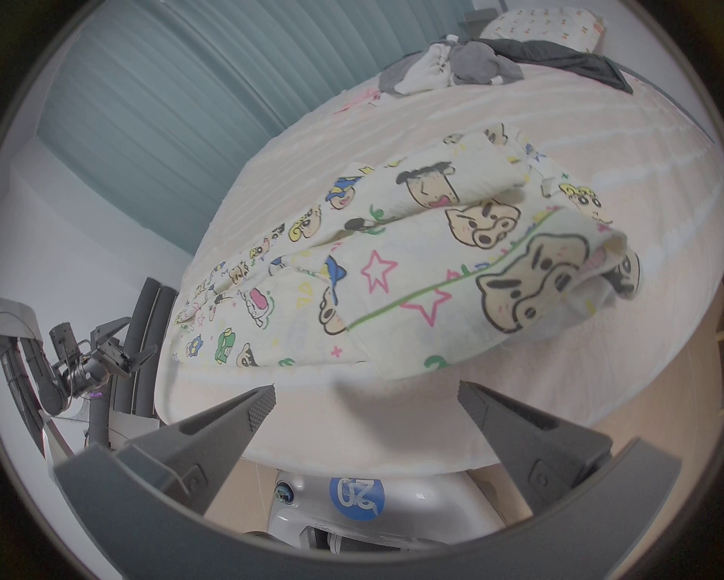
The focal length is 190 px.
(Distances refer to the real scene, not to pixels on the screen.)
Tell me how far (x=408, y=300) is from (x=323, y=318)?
0.217 ft

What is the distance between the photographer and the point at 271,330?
6.54 inches

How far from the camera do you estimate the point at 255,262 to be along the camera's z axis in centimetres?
25.0

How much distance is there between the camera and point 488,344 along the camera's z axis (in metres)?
0.081

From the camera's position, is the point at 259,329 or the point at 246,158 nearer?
the point at 259,329

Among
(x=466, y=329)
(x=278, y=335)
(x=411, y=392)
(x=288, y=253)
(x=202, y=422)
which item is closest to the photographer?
(x=202, y=422)

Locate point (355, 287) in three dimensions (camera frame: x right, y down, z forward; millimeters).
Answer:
(-4, -2, 120)

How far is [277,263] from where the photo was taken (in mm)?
171

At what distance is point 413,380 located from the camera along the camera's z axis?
0.112 metres

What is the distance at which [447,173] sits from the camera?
0.376 ft

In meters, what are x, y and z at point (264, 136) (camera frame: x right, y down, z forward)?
(-0.708, -1.123, 1.098)

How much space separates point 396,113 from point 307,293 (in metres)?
0.387

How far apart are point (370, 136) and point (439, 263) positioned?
1.063 ft

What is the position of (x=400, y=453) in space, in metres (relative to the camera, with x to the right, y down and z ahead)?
(0.024, 0.100, 0.098)

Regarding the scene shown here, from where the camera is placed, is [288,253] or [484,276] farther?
[288,253]

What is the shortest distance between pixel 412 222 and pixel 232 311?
0.224m

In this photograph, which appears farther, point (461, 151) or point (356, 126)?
point (356, 126)

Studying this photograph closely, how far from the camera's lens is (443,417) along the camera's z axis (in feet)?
0.312

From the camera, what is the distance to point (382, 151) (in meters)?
0.246

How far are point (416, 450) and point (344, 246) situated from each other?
5.54 inches

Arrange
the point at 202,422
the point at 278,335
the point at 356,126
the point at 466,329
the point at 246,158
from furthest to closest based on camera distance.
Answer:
the point at 246,158, the point at 356,126, the point at 278,335, the point at 466,329, the point at 202,422

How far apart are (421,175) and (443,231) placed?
0.184 feet

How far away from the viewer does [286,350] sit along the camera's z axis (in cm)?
14.7
